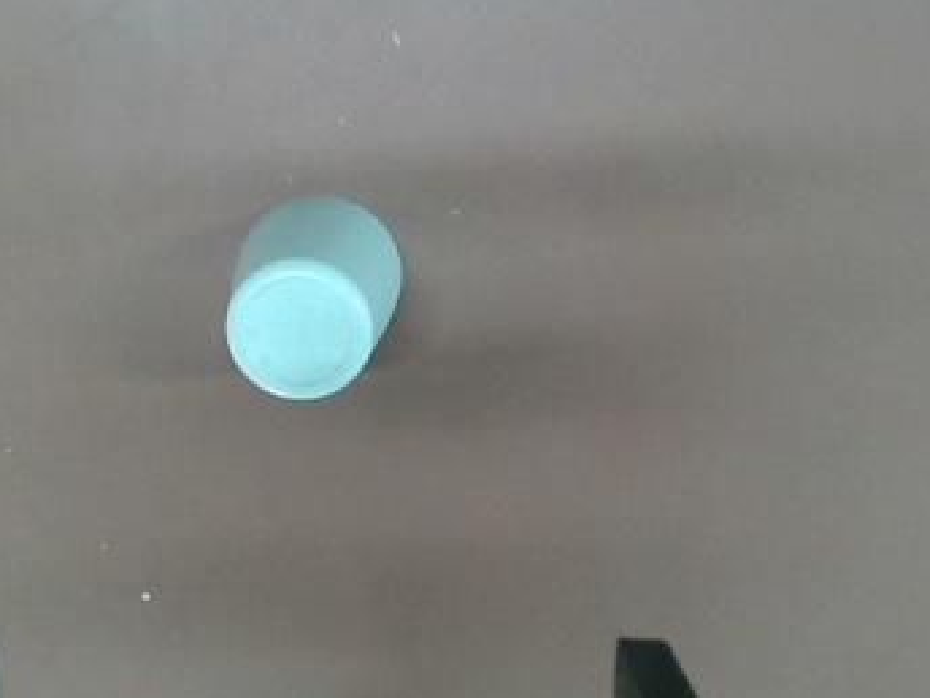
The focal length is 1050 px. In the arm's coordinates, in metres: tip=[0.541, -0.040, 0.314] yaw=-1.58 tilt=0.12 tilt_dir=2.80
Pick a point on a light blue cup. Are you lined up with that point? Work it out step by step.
Light blue cup: pixel (320, 266)
Going straight down, the gripper lands at: (377, 283)
Offset right in the picture ≈ -0.020 m
Offset up in the picture ≈ 0.013 m
Picture right, in the arm's axes = (cos(yaw), sin(yaw)) = (cos(-1.58), sin(-1.58)) = (-0.009, -1.000)
Picture up, in the arm's axes = (-sin(yaw), cos(yaw)) = (1.000, -0.009)
Move = offset right · picture right + offset up · picture up = -0.020 · (-0.009, -1.000) + 0.013 · (1.000, -0.009) = (0.013, 0.020) m
Target = tip + move = (0.541, -0.040) + (0.013, 0.020) = (0.554, -0.020) m
Length of the move = √(0.013² + 0.020²) = 0.024 m
Lined up (within 0.02 m)? 0.024 ≥ 0.02, so no
